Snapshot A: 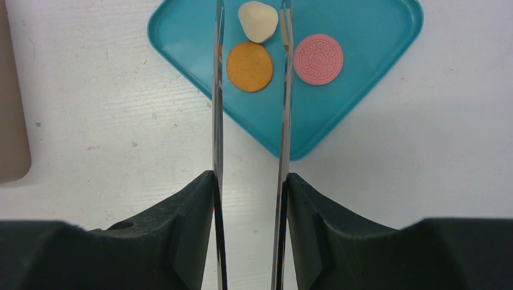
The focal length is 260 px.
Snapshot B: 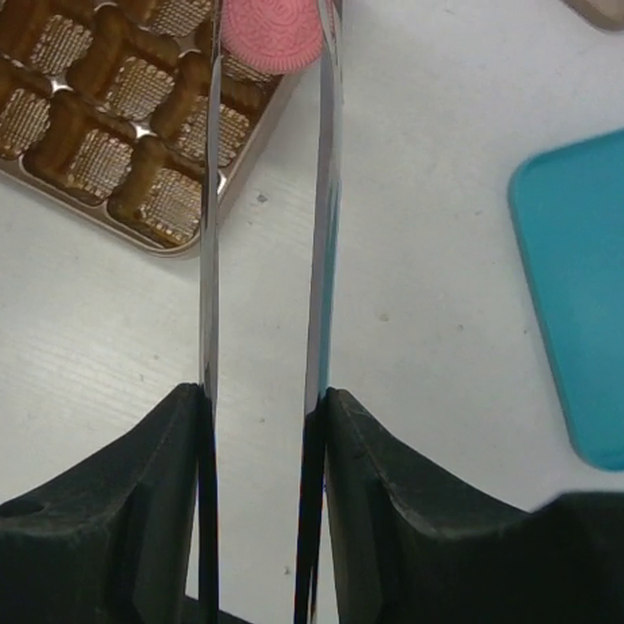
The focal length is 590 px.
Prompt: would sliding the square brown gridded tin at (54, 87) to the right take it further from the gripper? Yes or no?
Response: No

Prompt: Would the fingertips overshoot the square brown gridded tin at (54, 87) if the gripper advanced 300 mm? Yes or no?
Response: Yes

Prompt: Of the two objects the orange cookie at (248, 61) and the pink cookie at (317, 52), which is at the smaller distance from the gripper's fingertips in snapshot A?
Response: The orange cookie

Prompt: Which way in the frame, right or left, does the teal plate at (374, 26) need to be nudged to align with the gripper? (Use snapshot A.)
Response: Left

